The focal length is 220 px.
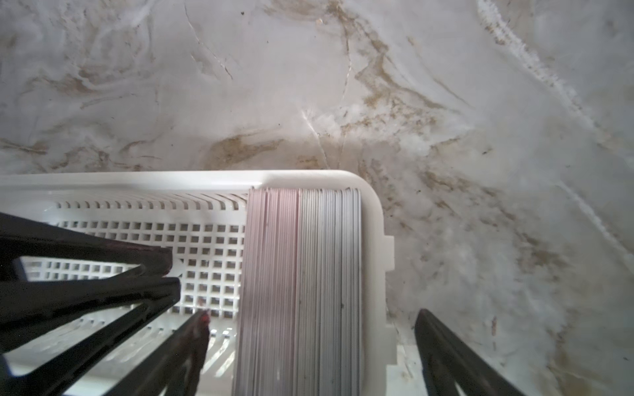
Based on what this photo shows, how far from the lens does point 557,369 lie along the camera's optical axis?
0.115 meters

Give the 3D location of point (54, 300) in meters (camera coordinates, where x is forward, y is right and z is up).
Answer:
(0.079, -0.092, -0.035)

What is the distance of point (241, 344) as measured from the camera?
3.42 inches

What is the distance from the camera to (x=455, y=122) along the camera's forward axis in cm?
13.9

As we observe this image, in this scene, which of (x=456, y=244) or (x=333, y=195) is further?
(x=456, y=244)

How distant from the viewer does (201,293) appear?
0.495 ft

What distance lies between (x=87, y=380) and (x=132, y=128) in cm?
15.8

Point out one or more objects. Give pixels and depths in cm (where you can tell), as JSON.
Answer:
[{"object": "basket", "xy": [137, 179]}, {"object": "credit cards", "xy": [298, 274], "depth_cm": 8.7}]

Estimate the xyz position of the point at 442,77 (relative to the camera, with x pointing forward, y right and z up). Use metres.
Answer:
(0.144, 0.085, 0.072)

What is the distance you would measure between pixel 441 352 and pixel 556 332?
9.5 centimetres

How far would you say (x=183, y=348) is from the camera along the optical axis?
3.04 inches

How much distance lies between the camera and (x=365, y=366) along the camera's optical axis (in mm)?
80

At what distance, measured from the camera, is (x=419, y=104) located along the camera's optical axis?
0.144 meters

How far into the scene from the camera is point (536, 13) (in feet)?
0.460

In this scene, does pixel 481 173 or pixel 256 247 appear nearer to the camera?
pixel 256 247

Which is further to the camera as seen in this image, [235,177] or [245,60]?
[245,60]

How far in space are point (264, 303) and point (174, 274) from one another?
0.341 feet

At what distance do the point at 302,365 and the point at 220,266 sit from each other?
9.7 centimetres
